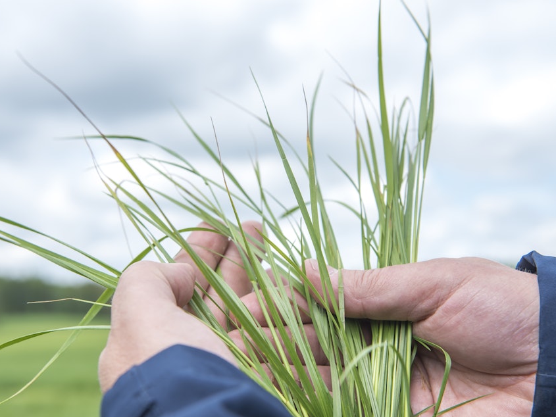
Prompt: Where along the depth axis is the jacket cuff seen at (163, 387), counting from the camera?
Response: ~46.7 cm

